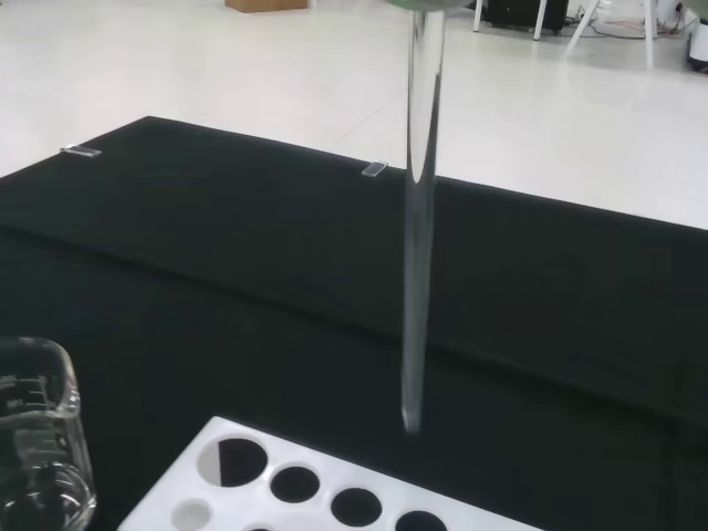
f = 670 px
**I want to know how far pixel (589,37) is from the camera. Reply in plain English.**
Maybe 4.92 metres.

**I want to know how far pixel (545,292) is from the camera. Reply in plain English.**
Maybe 0.60 metres.

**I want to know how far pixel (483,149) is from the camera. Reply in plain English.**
Maybe 2.93 metres.

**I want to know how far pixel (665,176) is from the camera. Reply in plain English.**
Maybe 2.76 metres.

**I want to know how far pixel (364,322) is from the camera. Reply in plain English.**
Maybe 0.55 metres.

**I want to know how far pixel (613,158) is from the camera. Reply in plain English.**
Maybe 2.89 metres.

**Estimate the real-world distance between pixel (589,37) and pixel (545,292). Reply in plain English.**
It comes to 4.87 metres.

